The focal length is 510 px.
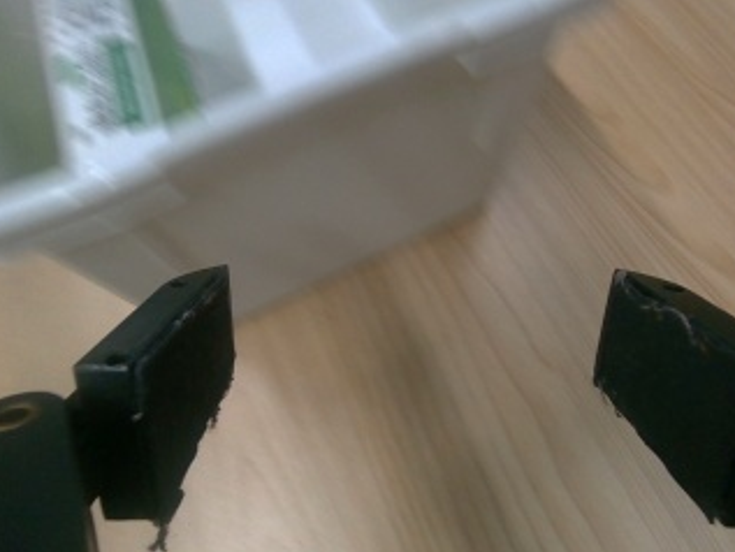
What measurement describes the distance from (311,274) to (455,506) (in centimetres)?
10.6

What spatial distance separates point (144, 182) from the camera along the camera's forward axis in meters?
0.105

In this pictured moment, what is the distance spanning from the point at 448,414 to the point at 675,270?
0.390ft

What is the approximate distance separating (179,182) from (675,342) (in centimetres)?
10.2

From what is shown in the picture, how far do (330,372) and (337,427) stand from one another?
23 mm

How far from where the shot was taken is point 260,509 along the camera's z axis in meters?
0.194

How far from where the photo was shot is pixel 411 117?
137 millimetres

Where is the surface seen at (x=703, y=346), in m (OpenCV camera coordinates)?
(0.048, 0.010, 0.071)

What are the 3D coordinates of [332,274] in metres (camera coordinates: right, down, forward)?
(-0.015, -0.001, 0.220)

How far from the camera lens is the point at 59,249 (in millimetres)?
119

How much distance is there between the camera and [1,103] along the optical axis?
15.7 cm

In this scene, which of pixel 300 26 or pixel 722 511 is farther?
pixel 300 26

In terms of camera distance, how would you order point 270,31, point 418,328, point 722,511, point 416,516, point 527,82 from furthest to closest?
point 270,31 → point 418,328 → point 416,516 → point 527,82 → point 722,511

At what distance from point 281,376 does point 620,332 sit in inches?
5.92

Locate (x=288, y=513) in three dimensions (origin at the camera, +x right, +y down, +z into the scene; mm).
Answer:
(-30, 92, 193)

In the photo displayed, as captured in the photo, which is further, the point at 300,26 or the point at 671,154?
the point at 300,26

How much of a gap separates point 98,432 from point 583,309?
0.647 ft

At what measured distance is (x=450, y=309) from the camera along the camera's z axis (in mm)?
219

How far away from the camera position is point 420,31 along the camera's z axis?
11.0cm

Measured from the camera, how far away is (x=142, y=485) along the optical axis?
68 millimetres

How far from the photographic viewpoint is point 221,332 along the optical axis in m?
0.090

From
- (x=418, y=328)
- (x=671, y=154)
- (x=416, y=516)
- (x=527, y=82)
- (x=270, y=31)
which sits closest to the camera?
(x=527, y=82)
